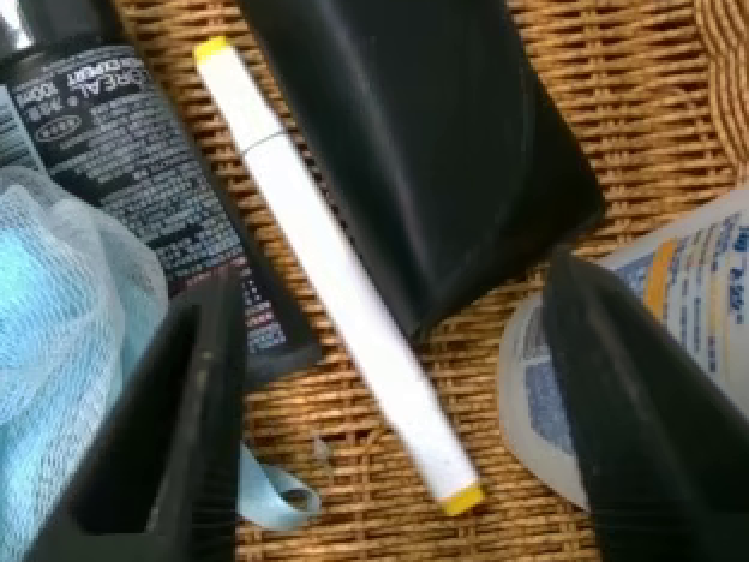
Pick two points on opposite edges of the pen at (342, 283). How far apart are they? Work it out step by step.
Real span ≈ 15.7 cm
Edges: (208, 42), (467, 508)
Span in the image = sqrt((467 - 208)^2 + (508 - 42)^2) = 533 px
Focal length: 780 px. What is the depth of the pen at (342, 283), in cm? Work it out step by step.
Distance from the camera = focal length * real span / span in the image = 780 * 15.7 / 533 = 23.0 cm
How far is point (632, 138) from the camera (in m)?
0.23
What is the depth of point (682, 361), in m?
0.10
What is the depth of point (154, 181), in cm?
20.2
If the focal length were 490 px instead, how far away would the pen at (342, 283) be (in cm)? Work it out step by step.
Distance from the camera = focal length * real span / span in the image = 490 * 15.7 / 533 = 14.4 cm
